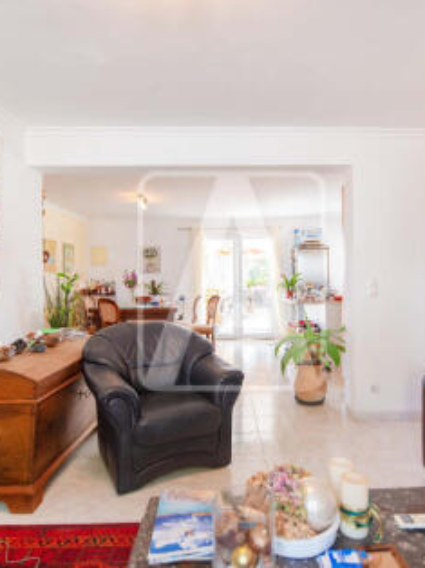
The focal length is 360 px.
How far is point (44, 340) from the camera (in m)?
2.435
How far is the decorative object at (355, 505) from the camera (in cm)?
110.0
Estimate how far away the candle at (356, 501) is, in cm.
110.0
